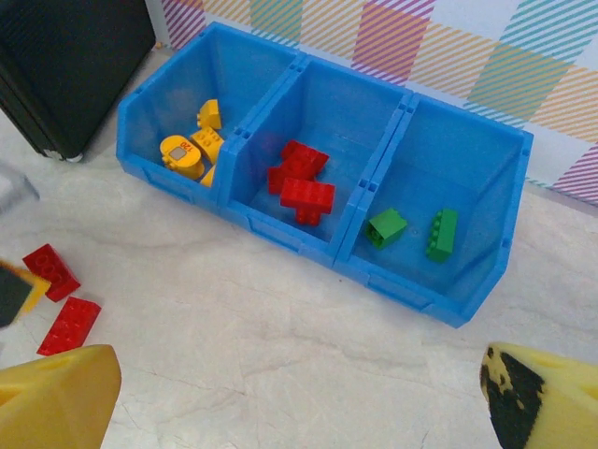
Operator: Given the surface at column 202, row 98 and the surface at column 533, row 18, return the one farther from the camera.
Robot: the surface at column 202, row 98
Operator: The surface at column 367, row 29 is it farther from camera than the surface at column 560, row 348?
Robot: yes
Operator: Tell me if the blue bin at column 290, row 238 is beyond 0.3 metres from the camera.
Robot: yes
Operator: Quick sanity check: the surface at column 60, row 260 more than 0.6 metres out from the camera?
Robot: no
Operator: For this image, determine the depth of the surface at column 591, row 228.
Robot: about 0.510 metres
Operator: What's the camera depth reading for the surface at column 389, row 317?
Robot: about 0.430 metres
